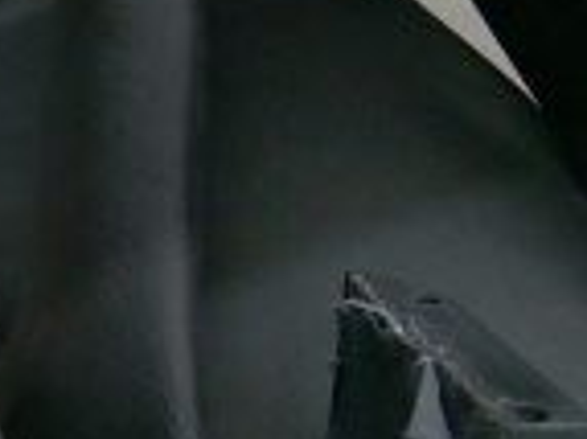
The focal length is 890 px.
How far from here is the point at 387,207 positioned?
0.141m

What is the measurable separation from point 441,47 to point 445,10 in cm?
6.6

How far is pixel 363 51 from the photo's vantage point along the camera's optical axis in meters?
0.167

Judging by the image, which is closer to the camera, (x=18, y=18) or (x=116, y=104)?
(x=116, y=104)

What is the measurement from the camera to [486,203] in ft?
0.447

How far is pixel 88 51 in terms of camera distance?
11.3 centimetres

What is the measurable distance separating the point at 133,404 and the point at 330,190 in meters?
0.072

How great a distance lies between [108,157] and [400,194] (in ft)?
0.183

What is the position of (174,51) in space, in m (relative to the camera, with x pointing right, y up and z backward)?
(-0.016, 0.022, -0.117)

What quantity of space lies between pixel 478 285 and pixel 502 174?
34 millimetres

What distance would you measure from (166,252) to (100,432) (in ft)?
0.069

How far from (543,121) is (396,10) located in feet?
0.126

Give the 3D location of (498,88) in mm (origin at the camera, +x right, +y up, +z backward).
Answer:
(31, 21, -157)

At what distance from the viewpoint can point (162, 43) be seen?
0.399ft

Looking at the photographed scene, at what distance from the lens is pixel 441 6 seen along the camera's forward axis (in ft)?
0.747

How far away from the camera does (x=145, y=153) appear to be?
0.100 meters

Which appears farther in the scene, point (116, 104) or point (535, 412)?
point (116, 104)

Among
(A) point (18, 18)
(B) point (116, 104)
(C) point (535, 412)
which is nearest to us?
(C) point (535, 412)

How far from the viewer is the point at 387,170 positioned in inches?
5.85

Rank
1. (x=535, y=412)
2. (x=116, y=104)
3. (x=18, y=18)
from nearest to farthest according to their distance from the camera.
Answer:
(x=535, y=412) < (x=116, y=104) < (x=18, y=18)

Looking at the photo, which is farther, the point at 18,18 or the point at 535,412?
the point at 18,18

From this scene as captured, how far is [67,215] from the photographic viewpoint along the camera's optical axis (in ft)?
0.315

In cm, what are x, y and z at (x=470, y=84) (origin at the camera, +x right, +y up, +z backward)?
(2.7, 2.2, -15.8)
